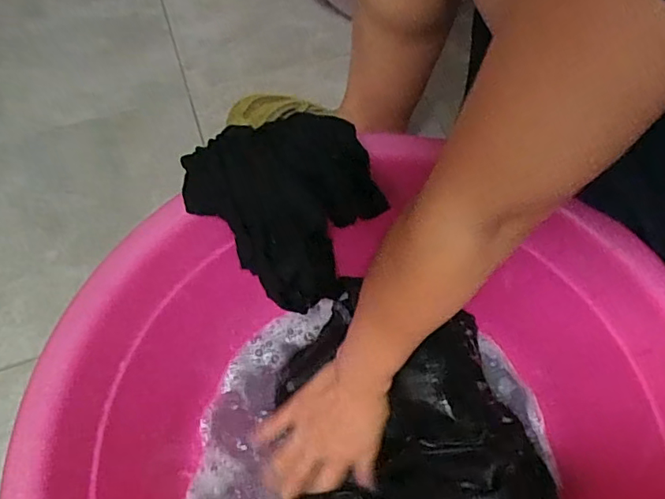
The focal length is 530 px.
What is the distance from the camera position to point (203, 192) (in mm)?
389

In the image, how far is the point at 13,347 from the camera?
1.879 feet

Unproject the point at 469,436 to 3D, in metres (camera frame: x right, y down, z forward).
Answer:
(0.117, 0.159, 0.451)

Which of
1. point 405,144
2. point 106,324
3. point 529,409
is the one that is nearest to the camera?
point 106,324

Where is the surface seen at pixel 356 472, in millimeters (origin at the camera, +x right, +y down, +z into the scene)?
(22, 204, 482)

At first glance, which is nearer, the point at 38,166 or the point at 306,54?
the point at 38,166

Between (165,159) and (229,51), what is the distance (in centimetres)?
19.1

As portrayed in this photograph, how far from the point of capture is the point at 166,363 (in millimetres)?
554

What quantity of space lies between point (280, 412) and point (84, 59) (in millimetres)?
569

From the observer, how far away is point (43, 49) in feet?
2.467

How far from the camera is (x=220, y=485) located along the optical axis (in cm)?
50.1

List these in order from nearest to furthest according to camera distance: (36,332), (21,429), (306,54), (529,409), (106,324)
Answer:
(21,429), (106,324), (529,409), (36,332), (306,54)

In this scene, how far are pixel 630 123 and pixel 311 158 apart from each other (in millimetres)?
233

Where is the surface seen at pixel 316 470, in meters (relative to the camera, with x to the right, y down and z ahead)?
(-0.014, 0.203, 0.485)

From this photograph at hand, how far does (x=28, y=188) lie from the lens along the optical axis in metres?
0.660

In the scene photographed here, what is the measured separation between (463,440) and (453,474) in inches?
1.15

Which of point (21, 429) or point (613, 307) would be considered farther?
point (613, 307)

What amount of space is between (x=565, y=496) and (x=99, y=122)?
0.692 m

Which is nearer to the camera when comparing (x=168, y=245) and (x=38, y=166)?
(x=168, y=245)

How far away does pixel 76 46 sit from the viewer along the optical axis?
0.752 metres

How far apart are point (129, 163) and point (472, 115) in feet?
1.711

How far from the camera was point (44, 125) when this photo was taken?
70.6 cm

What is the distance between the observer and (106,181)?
0.661 meters
